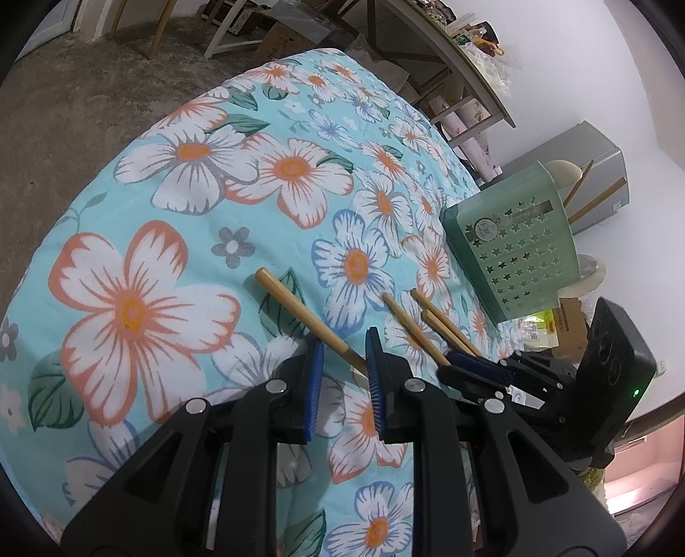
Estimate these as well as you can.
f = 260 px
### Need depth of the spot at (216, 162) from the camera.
Roughly 4.3 inches.

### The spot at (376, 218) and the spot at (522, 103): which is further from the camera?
The spot at (522, 103).

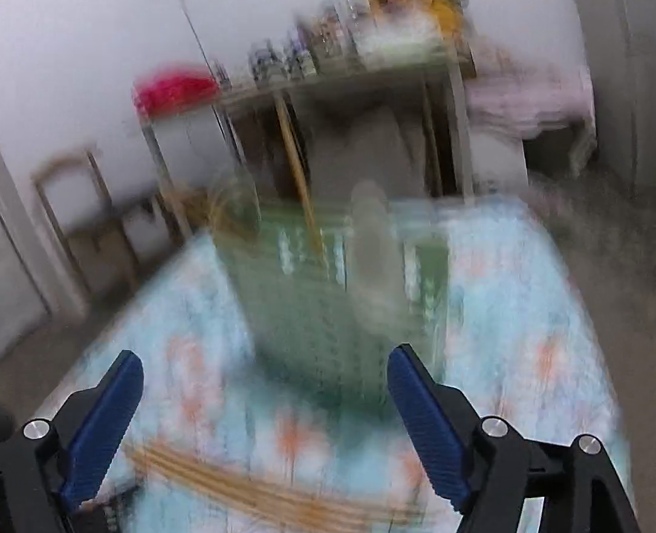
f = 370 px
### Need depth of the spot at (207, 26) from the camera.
Roughly 82.0 inches.

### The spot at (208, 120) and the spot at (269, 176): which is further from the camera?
The spot at (208, 120).

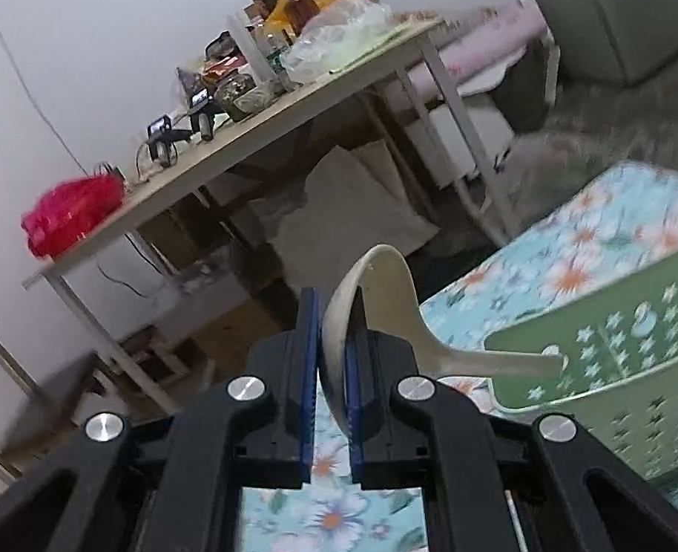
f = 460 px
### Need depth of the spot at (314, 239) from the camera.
Roughly 56.3 inches.

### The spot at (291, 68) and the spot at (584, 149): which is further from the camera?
The spot at (584, 149).

